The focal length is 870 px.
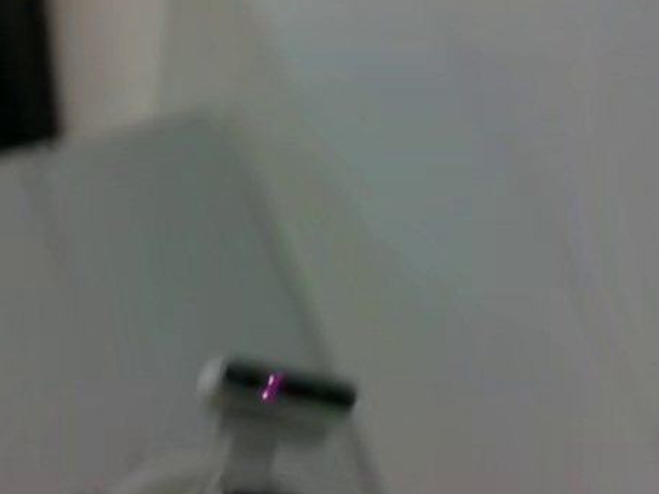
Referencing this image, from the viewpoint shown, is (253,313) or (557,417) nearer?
(557,417)

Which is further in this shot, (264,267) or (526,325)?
(264,267)

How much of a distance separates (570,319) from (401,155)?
21.8 cm

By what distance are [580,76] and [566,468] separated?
29.1cm

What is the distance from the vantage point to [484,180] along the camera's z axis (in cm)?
67.0

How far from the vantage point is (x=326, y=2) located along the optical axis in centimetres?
80.6

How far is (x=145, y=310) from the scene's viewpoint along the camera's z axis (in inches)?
38.01

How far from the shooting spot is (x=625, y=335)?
0.582m

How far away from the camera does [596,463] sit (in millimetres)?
630

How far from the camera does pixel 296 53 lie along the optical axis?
0.879 metres

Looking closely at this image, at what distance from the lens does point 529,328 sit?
2.177 feet

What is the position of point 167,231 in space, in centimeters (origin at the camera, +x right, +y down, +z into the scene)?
(-19.2, -1.8, 102.5)

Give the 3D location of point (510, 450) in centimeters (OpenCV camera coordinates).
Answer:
(14.7, 16.5, 71.1)

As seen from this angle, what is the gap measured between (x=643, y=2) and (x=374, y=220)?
0.360 metres

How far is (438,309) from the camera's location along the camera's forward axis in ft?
2.495

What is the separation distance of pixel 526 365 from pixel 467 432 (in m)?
0.114

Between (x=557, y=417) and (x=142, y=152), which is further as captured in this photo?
(x=142, y=152)

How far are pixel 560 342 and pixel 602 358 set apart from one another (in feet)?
0.127

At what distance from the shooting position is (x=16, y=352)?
905 millimetres

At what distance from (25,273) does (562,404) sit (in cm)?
60.1

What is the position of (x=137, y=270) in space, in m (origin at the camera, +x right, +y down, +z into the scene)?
(-0.221, 0.027, 0.990)
